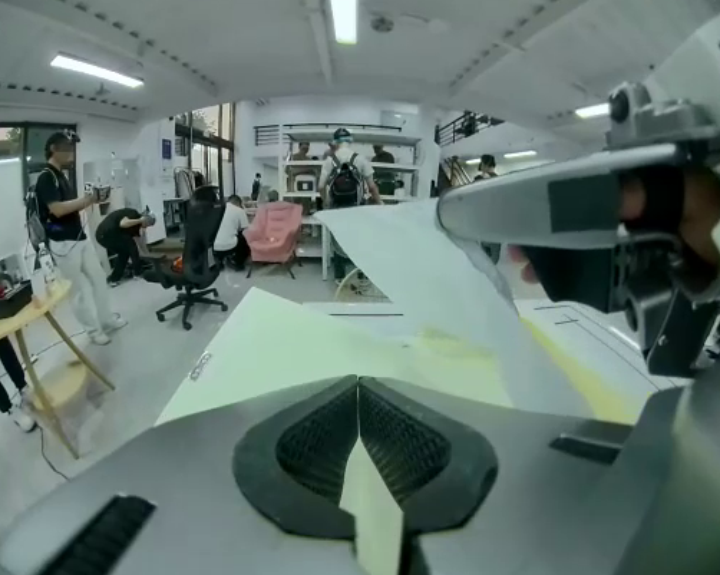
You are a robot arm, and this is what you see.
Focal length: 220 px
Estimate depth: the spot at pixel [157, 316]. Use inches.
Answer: about 59.8 inches
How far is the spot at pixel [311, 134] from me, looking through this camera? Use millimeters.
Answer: about 2359 millimeters
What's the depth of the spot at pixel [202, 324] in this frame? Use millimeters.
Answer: about 1538 millimeters
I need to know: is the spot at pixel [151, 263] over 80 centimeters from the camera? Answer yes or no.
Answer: yes
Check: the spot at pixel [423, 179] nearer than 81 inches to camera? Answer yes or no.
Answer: no
